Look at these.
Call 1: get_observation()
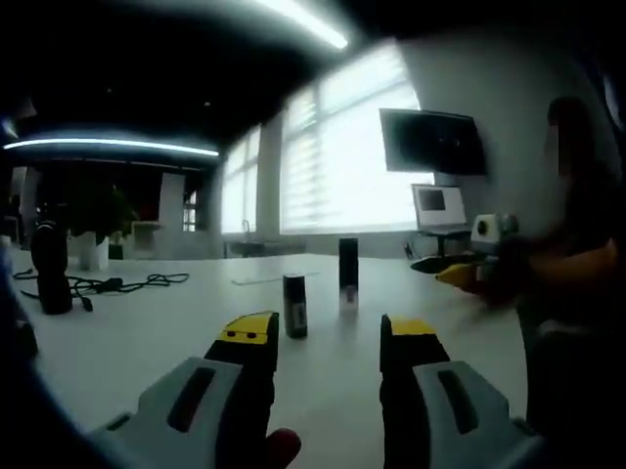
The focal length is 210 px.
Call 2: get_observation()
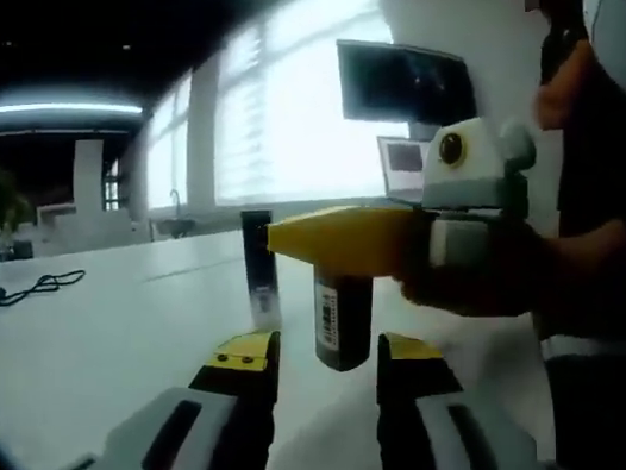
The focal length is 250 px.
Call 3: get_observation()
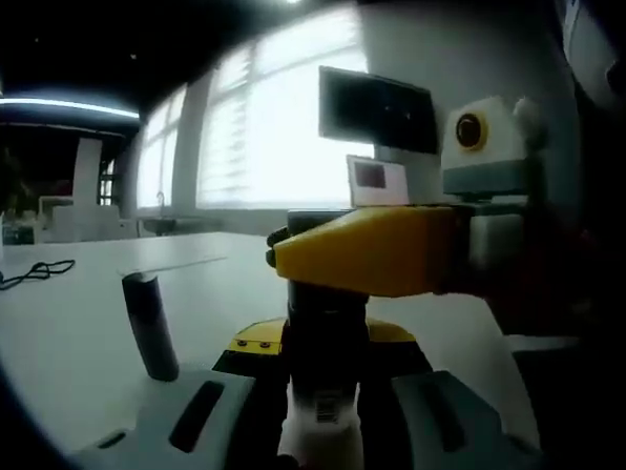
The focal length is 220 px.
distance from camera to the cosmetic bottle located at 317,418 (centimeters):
9.0
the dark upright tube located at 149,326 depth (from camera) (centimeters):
11.2
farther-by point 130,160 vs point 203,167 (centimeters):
124.8
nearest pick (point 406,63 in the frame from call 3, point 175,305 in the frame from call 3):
point 175,305 in the frame from call 3
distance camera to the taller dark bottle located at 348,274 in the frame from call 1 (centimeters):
31.0
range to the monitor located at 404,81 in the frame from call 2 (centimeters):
84.7
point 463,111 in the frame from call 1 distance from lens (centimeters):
96.7
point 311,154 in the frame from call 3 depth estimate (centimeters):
138.0
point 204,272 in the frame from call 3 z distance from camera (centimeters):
42.0
